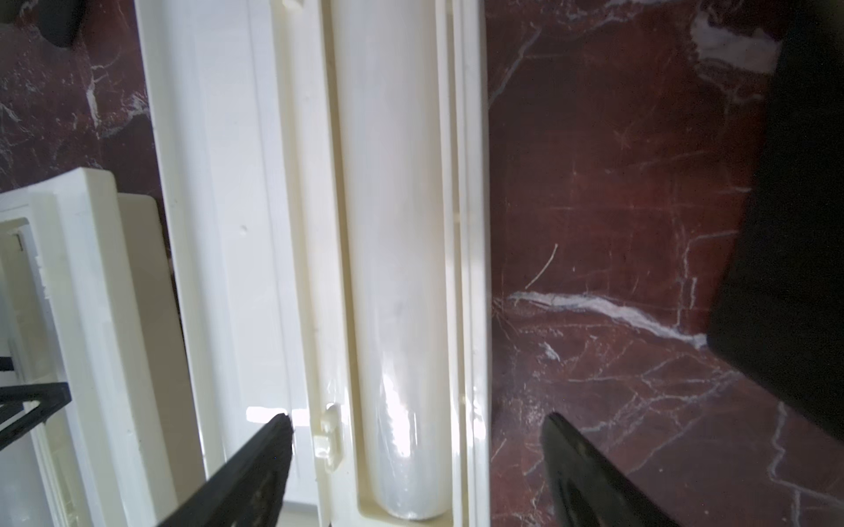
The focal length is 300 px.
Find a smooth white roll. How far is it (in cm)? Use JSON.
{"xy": [385, 31], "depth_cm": 11.4}
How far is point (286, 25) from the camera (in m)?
0.127
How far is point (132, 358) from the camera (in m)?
0.205
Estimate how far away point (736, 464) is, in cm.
18.5
